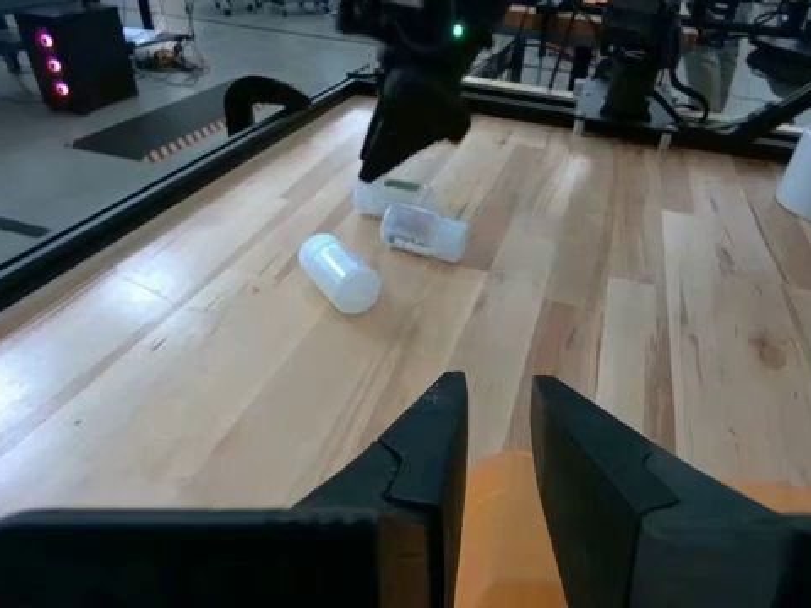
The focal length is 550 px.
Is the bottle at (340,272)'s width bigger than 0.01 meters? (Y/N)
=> Y
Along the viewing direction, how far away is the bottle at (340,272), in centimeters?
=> 35.9 centimeters
